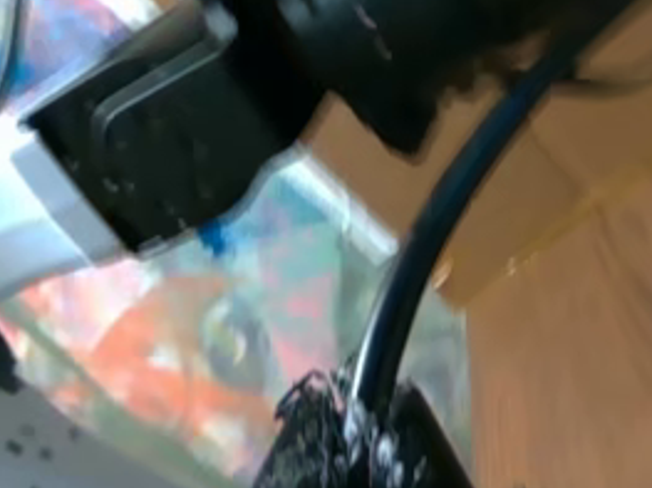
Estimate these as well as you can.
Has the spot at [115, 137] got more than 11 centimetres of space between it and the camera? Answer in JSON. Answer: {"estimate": true}
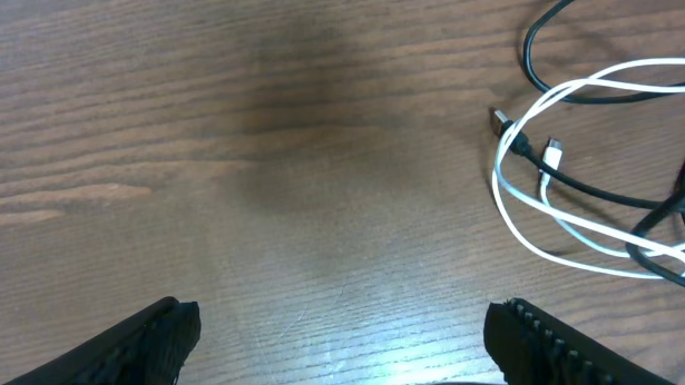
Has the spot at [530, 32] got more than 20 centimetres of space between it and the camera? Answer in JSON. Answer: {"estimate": true}
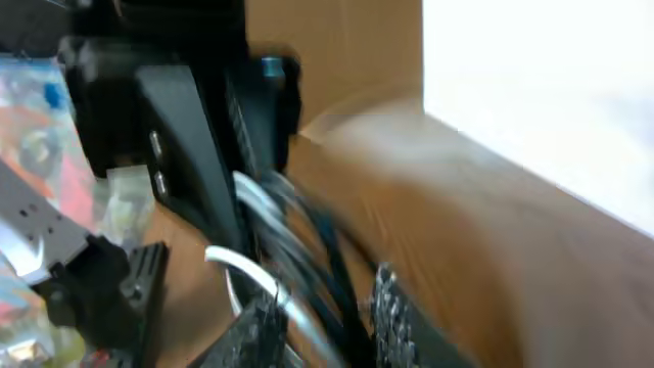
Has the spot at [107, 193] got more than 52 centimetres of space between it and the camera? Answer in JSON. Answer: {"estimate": true}
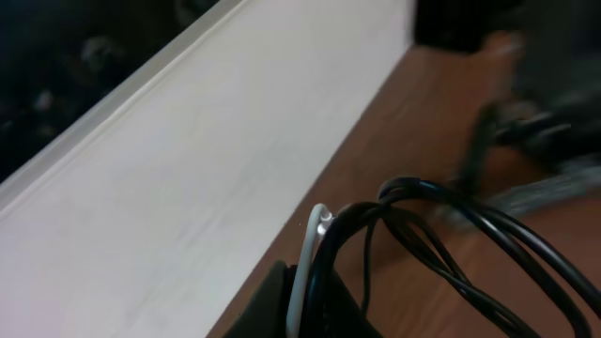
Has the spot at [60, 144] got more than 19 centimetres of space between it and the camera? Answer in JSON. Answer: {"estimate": true}
